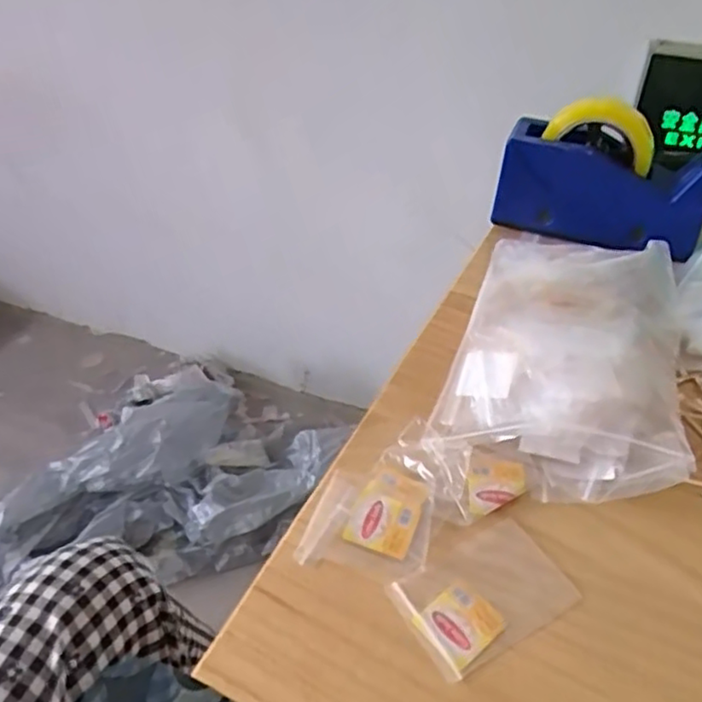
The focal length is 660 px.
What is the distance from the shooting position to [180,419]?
1006 millimetres

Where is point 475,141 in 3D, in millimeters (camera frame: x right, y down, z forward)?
(234, -394, 1236)

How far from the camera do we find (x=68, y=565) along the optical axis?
42.2cm

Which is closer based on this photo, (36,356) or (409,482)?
(409,482)

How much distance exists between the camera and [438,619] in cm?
39.0

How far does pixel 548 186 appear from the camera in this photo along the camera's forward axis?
65.8cm

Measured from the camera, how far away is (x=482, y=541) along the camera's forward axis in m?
0.42

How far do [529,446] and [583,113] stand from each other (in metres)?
0.34

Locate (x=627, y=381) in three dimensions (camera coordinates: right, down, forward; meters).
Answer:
(0.193, 0.022, 0.458)

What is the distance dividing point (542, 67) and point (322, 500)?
95.3 centimetres

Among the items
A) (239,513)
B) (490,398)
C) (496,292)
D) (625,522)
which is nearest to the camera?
(625,522)

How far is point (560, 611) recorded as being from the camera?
0.39m

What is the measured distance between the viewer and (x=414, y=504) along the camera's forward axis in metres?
0.44

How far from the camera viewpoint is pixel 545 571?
1.347 feet

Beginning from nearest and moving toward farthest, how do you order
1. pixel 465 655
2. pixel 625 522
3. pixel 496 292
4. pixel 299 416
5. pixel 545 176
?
pixel 465 655
pixel 625 522
pixel 496 292
pixel 545 176
pixel 299 416

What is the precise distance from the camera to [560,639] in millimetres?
380

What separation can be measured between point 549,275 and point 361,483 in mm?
249

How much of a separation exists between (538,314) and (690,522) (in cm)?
18.6

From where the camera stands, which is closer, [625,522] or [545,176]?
[625,522]

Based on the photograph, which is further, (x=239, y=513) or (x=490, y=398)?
(x=239, y=513)

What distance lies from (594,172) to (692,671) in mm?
446

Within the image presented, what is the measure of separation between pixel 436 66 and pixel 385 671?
2.972ft

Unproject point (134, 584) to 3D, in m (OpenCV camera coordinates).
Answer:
(-0.141, 0.152, 0.430)
